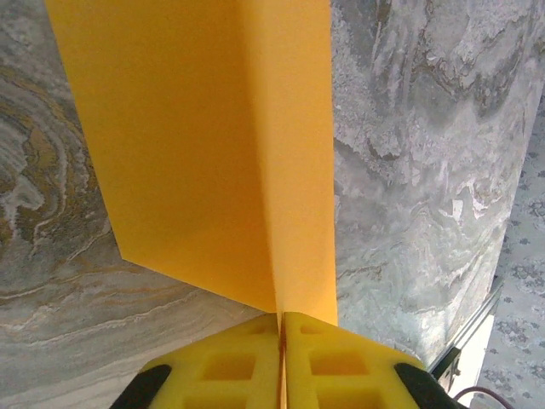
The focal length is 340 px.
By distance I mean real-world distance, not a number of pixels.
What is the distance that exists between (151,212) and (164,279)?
36 mm

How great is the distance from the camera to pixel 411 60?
191mm

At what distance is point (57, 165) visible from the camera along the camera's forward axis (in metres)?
0.086

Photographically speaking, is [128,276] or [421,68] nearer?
[128,276]

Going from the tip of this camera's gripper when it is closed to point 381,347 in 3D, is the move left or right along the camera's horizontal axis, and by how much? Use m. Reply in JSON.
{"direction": "right", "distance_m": 0.020}

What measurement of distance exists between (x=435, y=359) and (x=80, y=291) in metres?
0.425

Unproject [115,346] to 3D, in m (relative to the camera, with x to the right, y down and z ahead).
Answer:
(-0.054, 0.047, 0.110)

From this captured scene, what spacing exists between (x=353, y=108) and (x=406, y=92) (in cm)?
5.2

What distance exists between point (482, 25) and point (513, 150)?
0.215m

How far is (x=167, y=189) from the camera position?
0.084 m

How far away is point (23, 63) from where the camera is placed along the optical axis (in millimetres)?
76

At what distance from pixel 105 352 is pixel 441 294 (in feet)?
1.104

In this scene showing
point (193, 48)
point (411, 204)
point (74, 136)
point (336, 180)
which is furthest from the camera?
point (411, 204)

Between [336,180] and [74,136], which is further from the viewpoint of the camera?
[336,180]

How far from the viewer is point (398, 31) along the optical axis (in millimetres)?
175

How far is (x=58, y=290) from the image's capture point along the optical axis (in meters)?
0.094

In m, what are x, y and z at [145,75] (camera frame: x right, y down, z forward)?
(-0.029, -0.029, 0.073)

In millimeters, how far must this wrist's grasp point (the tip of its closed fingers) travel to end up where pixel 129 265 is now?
53

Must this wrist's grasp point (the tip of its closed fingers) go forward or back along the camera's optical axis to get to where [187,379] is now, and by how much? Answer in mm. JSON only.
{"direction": "back", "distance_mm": 34}

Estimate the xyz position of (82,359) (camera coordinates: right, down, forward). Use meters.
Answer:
(-0.061, 0.048, 0.104)

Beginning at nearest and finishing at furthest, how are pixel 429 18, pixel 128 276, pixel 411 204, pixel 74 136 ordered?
pixel 74 136 → pixel 128 276 → pixel 429 18 → pixel 411 204

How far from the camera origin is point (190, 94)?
71mm

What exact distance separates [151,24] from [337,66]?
0.100 metres

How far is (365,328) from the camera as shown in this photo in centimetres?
24.2

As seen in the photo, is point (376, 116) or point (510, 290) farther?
point (510, 290)

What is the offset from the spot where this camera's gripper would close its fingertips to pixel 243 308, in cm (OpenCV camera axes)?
(-1.6, 1.1, 5.6)

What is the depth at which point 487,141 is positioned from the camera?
32.5 cm
